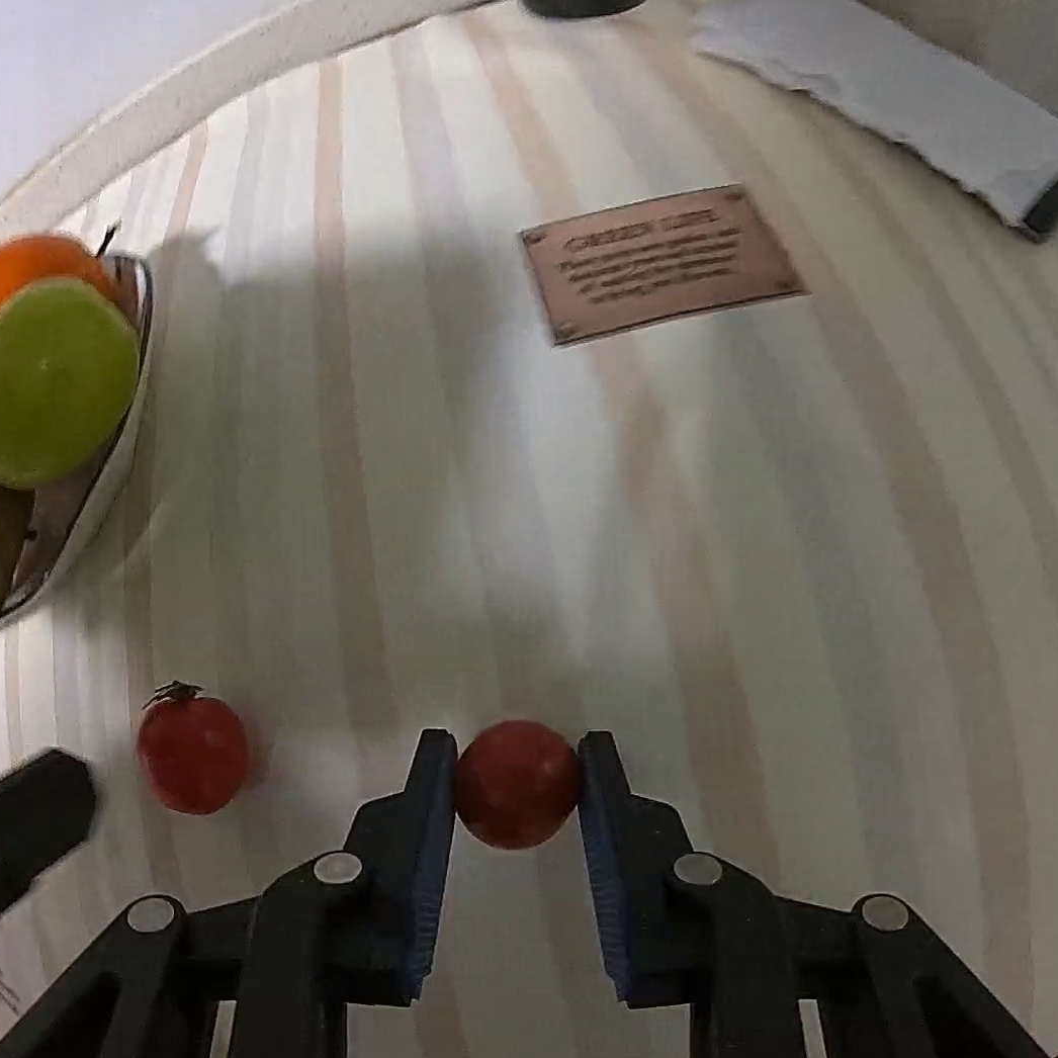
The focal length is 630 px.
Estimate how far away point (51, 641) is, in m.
0.178
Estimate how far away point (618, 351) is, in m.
0.149
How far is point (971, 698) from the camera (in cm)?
11.1
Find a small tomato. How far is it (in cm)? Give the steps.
Location: (519, 783)
Endpoints: (463, 754), (569, 816)
Size in pixels = √((569 − 463)² + (816 − 754)²) = 123 px
Actual size ≈ 2.3 cm
Distance from the camera = focal length × actual size / size in pixels = 630 × 2.3 / 123 = 11.8 cm
